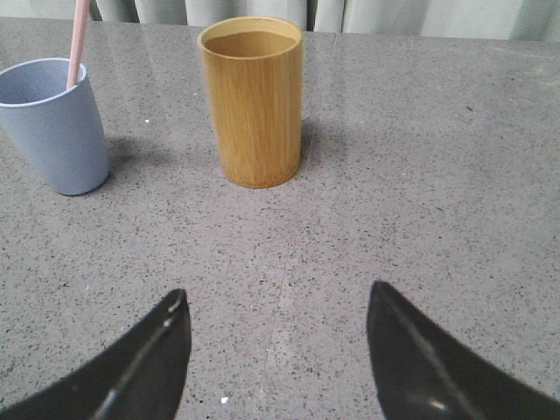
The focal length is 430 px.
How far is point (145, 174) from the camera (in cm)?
41.7
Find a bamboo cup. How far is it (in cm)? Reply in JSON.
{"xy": [241, 117], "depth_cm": 33.9}
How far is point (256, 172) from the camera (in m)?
0.38
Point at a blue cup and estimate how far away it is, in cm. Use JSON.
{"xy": [51, 122], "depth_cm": 33.2}
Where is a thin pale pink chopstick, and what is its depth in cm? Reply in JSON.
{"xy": [80, 17], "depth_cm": 30.9}
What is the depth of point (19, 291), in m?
0.32
